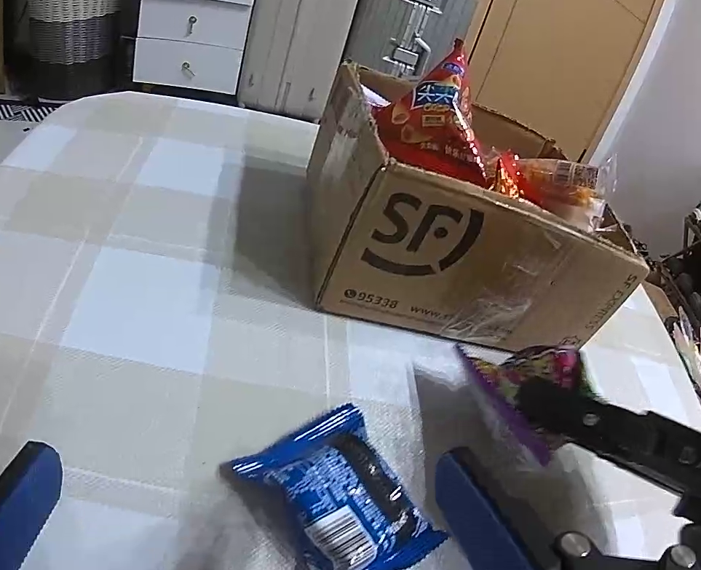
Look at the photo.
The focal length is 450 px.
Compare the depth of the box seen at (464, 247) and the surface at (533, 554); which is closer to the camera?
the surface at (533, 554)

Can you tell how far the checked tablecloth seen at (115, 269) is from the camera in centimeters?
24.2 cm

please estimate depth for the red chip bag seen at (435, 113)
Answer in centimeters.
26.2 cm

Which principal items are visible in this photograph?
Cardboard box, snack packets, checked tablecloth, gripper parts, white drawers

What's the depth of the blue snack packet seen at (337, 506) in this frame in centimeters?
16.7 cm

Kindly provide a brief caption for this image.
Robotic gripper handling packaged snacks beside a cardboard box

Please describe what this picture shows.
A robotic gripper holds a colourful packet above a table with a checked cloth, where a blue snack packet lies near an open cardboard box filled with packaged snacks.

